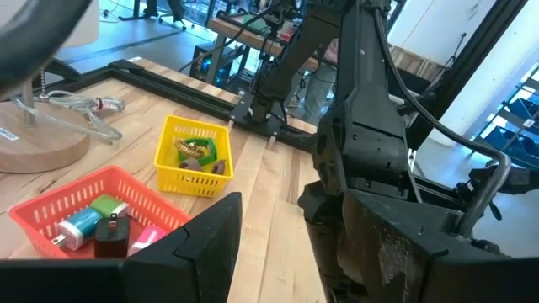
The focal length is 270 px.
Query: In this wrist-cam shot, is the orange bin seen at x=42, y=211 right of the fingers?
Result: No
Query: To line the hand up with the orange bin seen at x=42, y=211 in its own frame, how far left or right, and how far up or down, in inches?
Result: Shift 9.6 in left and 3.7 in down.
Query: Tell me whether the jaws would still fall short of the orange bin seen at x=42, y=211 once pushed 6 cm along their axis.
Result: Yes
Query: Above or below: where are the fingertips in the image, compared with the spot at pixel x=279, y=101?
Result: The fingertips appear below the spot at pixel x=279, y=101 in the image.
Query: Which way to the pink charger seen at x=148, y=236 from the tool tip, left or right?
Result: Left, that's it.
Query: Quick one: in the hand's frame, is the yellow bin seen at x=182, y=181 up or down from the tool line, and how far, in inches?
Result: You'd move 4.7 in down.
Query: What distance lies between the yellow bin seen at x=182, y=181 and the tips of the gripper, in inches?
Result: approx 12.8 in
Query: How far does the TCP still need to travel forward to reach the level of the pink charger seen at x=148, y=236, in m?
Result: 0.160 m.
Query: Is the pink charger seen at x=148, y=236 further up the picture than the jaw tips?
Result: No.
